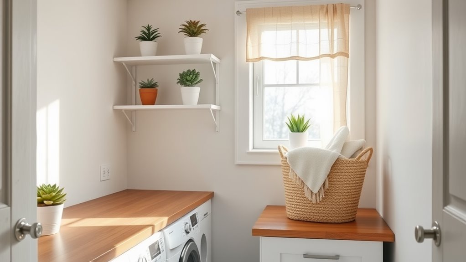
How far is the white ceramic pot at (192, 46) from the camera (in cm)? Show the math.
Edges: (184, 44), (202, 44)
Real span ≈ 11.1 cm
Span in pixels = 202 - 184 = 18 px
Focal length ≈ 450 px
Depth = focal length · real span / span in pixels = 450 · 11.1 / 18 = 277.5 cm
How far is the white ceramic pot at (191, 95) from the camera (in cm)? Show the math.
Edges: (181, 95), (199, 95)
Real span ≈ 11.1 cm
Span in pixels = 199 - 181 = 18 px
Depth = focal length · real span / span in pixels = 450 · 11.1 / 18 = 277.5 cm
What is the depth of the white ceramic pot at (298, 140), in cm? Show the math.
Edges: (288, 140), (307, 140)
Real span ≈ 10.9 cm
Span in pixels = 307 - 288 = 19 px
Depth = focal length · real span / span in pixels = 450 · 10.9 / 19 = 258.2 cm
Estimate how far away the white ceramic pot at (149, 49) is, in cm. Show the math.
Edges: (139, 46), (157, 46)
Real span ≈ 11.3 cm
Span in pixels = 157 - 139 = 18 px
Depth = focal length · real span / span in pixels = 450 · 11.3 / 18 = 282.5 cm
